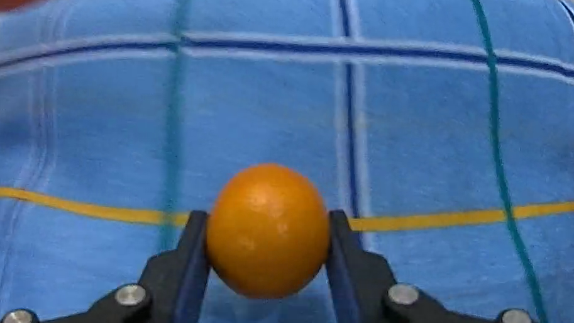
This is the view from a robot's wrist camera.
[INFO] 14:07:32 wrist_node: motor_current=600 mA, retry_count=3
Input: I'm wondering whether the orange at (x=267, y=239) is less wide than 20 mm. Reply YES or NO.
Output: NO.
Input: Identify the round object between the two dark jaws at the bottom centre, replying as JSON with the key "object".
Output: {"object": "orange"}
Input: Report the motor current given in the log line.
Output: The motor current is 600 mA.
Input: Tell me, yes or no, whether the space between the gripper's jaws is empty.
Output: No, something is there.
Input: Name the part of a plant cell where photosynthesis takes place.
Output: The chloroplast
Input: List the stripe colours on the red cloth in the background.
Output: The cloth is actually blue, and its stripes are white, dark blue, green and yellow.
